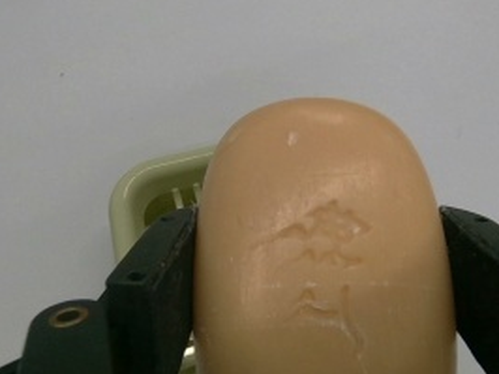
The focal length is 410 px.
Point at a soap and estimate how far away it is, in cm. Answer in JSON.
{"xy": [323, 314], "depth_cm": 7.3}
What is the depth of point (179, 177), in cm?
16.5
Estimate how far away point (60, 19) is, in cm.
23.6
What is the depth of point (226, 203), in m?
0.08
